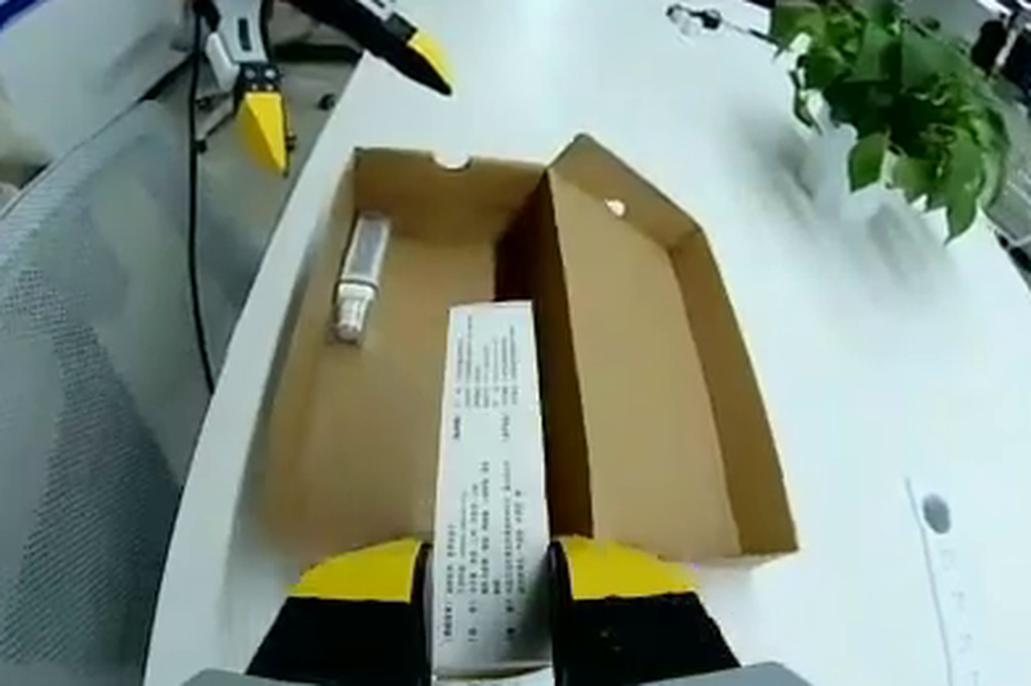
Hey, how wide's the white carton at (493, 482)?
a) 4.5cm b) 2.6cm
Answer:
b
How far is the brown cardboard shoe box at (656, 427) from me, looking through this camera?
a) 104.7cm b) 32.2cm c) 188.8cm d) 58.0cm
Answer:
b
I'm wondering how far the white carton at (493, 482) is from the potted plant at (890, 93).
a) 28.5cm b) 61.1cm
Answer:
b
